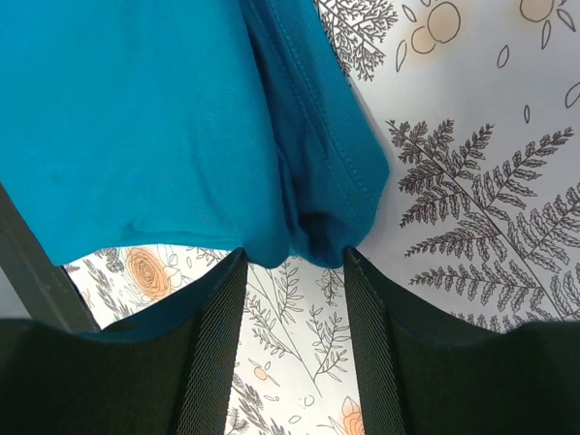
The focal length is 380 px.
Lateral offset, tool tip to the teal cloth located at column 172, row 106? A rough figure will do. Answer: 52 millimeters to the left, approximately.
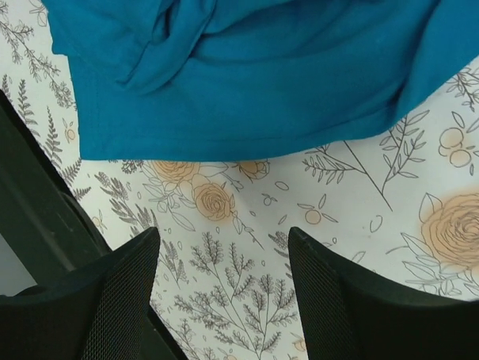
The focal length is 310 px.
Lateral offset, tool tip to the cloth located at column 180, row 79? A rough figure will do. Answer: 25 millimeters to the left, approximately.
